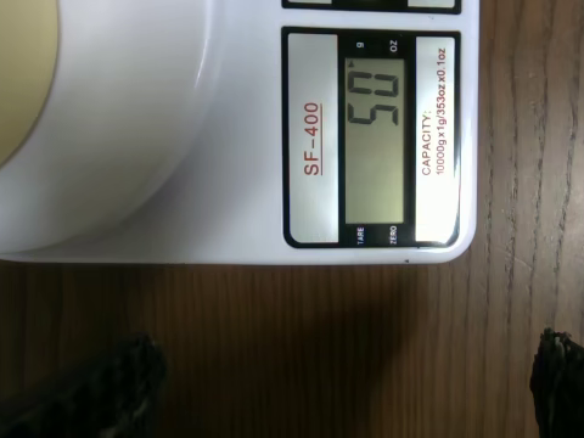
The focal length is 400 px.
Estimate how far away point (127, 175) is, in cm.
11.2
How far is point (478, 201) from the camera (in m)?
0.143
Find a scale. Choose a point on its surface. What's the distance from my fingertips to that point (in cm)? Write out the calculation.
Where the fingertips would meet: pixel (347, 359), depth ≈ 9.5 cm
Scale: pixel (291, 157), depth ≈ 12.4 cm
Ahead = object depth - fingertip depth = 12.4 - 9.5 = 2.9 cm
Right of the fingertips ≈ -1.8 cm
Down from the fingertips ≈ -5.3 cm
Straight-line distance = √(ahead² + right² + down²) = √(2.9² + (-1.8)² + (-5.3)²) = 6.3 cm
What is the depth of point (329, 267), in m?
0.148
